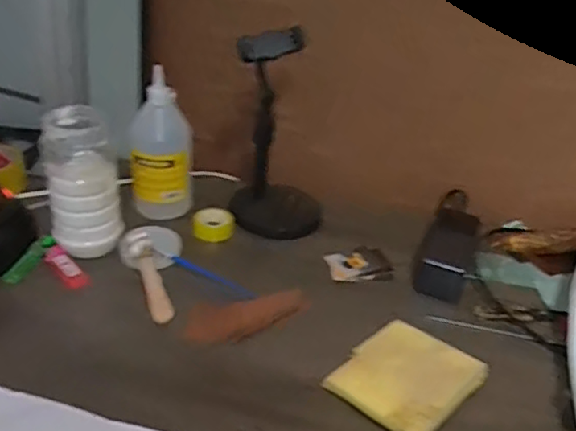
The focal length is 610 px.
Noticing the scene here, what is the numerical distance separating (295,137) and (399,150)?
152 mm

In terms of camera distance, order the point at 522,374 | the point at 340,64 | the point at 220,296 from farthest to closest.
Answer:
the point at 340,64, the point at 220,296, the point at 522,374

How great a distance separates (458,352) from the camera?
0.623 meters

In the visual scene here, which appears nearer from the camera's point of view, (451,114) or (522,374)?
(522,374)

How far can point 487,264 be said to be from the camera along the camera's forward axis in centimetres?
76.6

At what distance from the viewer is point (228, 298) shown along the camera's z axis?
0.683 meters

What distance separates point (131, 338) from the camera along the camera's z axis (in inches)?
24.67

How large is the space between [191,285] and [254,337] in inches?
4.13

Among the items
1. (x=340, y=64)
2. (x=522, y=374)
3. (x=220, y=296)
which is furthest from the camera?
(x=340, y=64)

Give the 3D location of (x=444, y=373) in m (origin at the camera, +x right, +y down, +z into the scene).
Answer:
(0.151, 0.153, 0.589)

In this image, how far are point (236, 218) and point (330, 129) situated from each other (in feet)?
0.608

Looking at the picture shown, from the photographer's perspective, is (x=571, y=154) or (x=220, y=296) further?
(x=571, y=154)

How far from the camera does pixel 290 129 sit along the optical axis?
87.0 cm

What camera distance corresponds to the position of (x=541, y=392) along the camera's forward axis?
1.981 ft

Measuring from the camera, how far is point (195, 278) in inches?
27.69

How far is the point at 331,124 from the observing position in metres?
0.859

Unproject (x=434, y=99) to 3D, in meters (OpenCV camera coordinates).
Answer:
(0.204, -0.163, 0.852)

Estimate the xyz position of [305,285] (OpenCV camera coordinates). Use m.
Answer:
(0.020, 0.081, 0.711)

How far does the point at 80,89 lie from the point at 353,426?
0.625 metres

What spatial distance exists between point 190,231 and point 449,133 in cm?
39.4

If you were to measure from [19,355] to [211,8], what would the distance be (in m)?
0.508

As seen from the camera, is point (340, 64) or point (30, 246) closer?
point (30, 246)

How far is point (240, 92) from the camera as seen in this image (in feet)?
3.015
